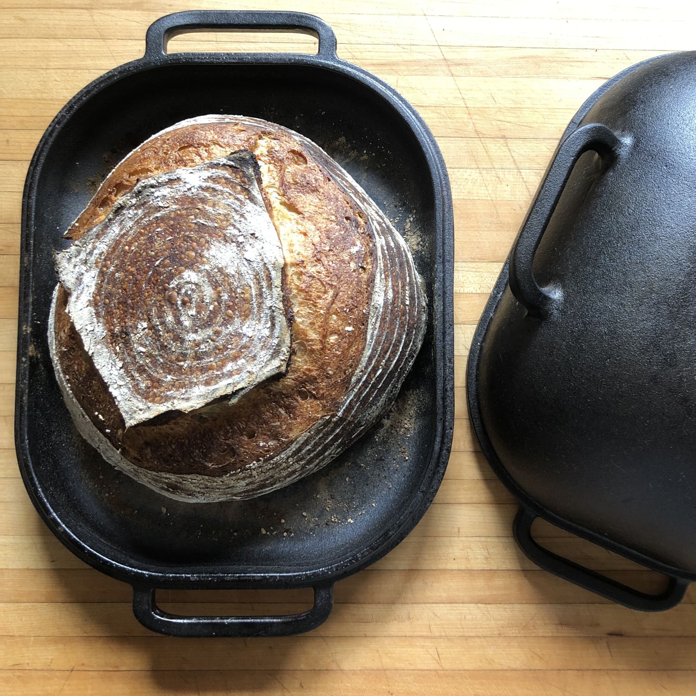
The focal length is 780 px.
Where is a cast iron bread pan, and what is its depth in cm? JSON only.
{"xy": [324, 499], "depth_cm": 50.5}
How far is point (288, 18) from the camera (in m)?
0.48
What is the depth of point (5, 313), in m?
0.53
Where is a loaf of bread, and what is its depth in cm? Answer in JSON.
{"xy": [229, 310], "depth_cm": 40.9}
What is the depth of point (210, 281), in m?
0.41
